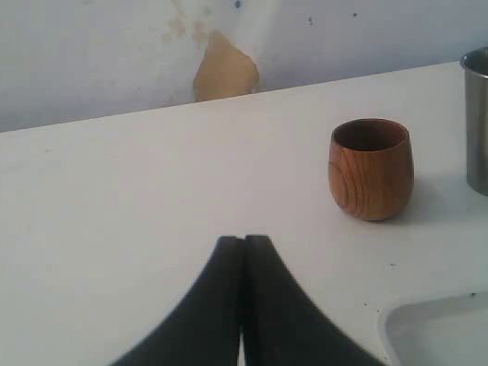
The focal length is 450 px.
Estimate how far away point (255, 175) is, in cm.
51.2
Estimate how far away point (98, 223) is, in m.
0.474
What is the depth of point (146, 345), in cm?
6.9
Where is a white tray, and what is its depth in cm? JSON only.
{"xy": [471, 336], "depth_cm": 29.7}
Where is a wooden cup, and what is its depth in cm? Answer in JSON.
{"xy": [371, 162], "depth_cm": 37.6}
